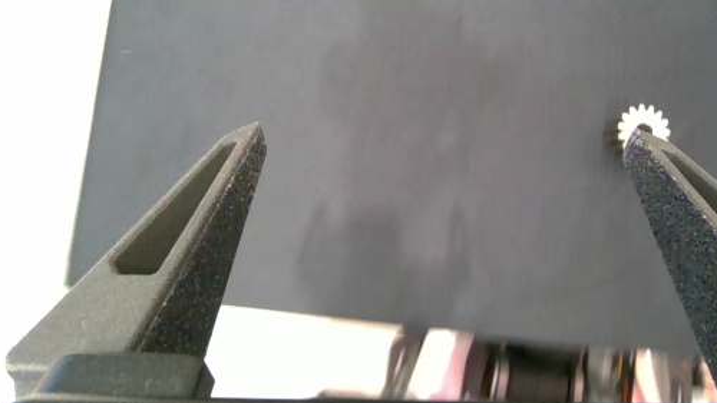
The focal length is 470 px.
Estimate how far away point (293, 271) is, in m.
0.37
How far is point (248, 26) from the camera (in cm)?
37.5
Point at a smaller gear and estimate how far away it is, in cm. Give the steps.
Location: (641, 118)
Edge pixels: (618, 126), (668, 119)
Span in the image = √((668 − 618)² + (126 − 119)²) = 50 px
Actual span ≈ 4.1 cm
Depth = focal length × actual span ÷ span in the image = 470 × 4.1 ÷ 50 = 38.5 cm
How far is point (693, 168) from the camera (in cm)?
10.6
